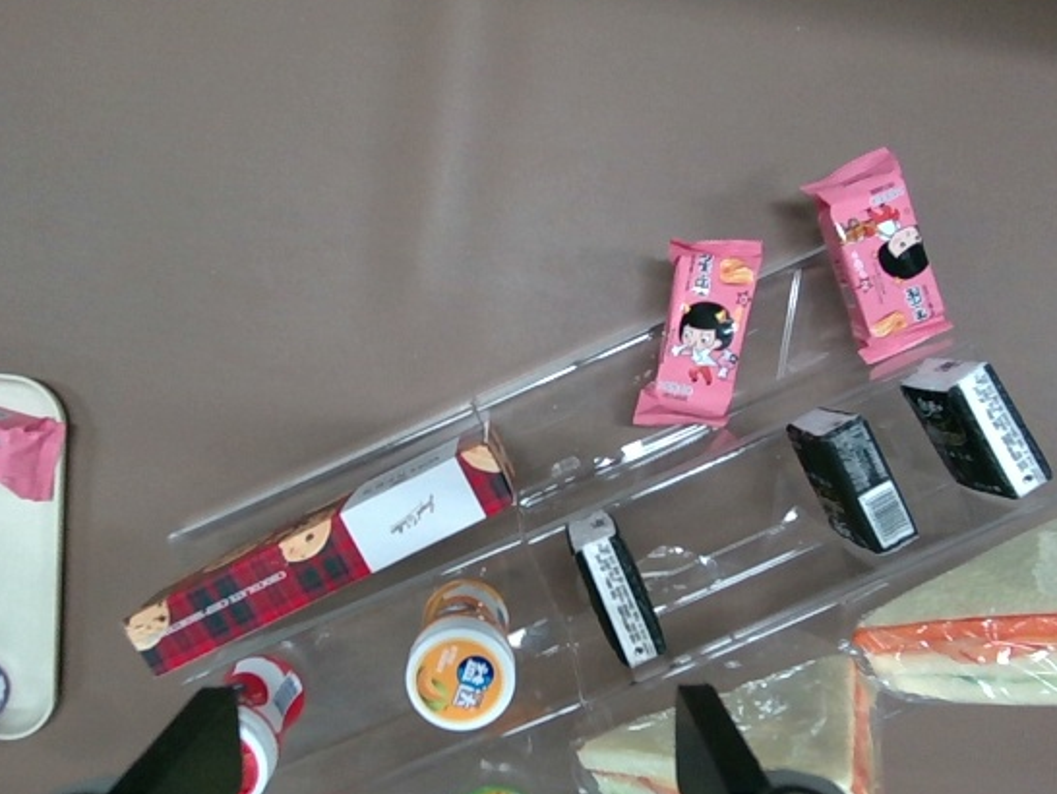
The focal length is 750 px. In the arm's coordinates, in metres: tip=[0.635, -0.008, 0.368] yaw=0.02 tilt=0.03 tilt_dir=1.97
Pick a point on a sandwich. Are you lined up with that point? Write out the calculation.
Sandwich: pixel (1021, 624)
Spot straight below the gripper: (501, 482)
Gap right in the image: about 0.232 m
Gap up in the image: about -0.052 m
Image right, in the arm's axes = (cos(yaw), sin(yaw)) = (cos(0.02), sin(0.02)) = (1.000, 0.020)
Image up, in the arm's axes = (-sin(yaw), cos(yaw)) = (-0.020, 1.000)
Move = gap right * image right + gap up * image up = 0.232 * (1.000, 0.020) + (-0.052) * (-0.020, 1.000) = (0.233, -0.047) m
New position = tip + move = (0.635, -0.008) + (0.233, -0.047) = (0.868, -0.055) m
Distance to move = sqrt(0.233^2 + (-0.047)^2) = 0.238 m
Lined up (within 0.02 m)? 0.238 >= 0.02, so no
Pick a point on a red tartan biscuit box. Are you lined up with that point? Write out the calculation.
Red tartan biscuit box: pixel (453, 485)
Spot straight below the gripper: (501, 482)
Gap right in the image: about -0.026 m
Gap up in the image: about 0.000 m
Image right, in the arm's axes = (cos(yaw), sin(yaw)) = (cos(0.02), sin(0.02)) = (1.000, 0.020)
Image up, in the arm's axes = (-sin(yaw), cos(yaw)) = (-0.020, 1.000)
Move = gap right * image right + gap up * image up = -0.026 * (1.000, 0.020) + 0.000 * (-0.020, 1.000) = (-0.026, -0.001) m
New position = tip + move = (0.635, -0.008) + (-0.026, -0.001) = (0.609, -0.009) m
Distance to move = sqrt((-0.026)^2 + (-0.001)^2) = 0.026 m
Lined up (within 0.02 m)? 0.026 >= 0.02, so no
